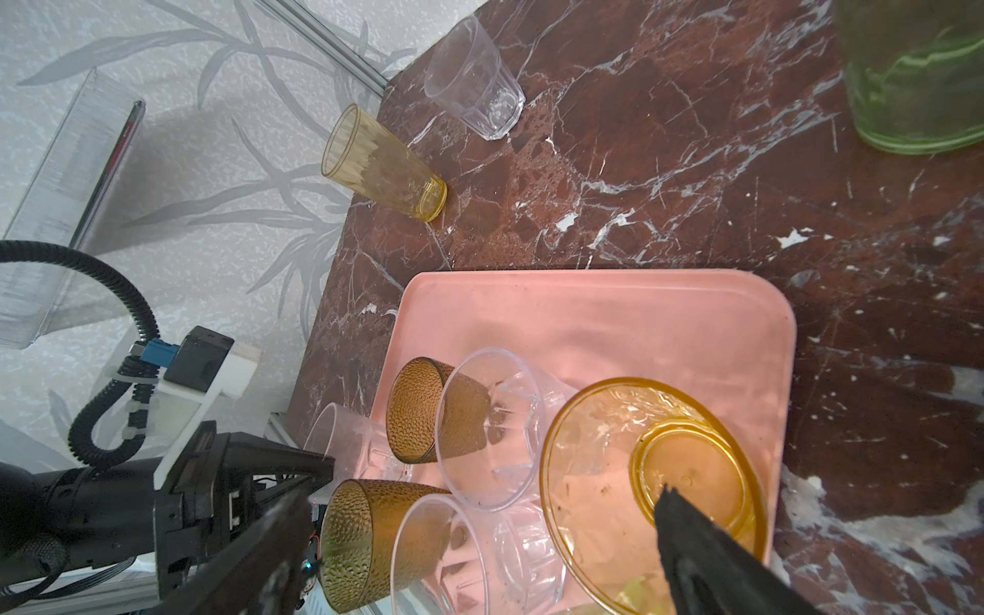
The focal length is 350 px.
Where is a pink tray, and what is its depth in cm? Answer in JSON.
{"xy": [698, 329], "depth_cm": 21.5}
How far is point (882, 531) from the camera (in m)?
0.150
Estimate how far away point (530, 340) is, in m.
0.306
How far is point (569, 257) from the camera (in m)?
0.303
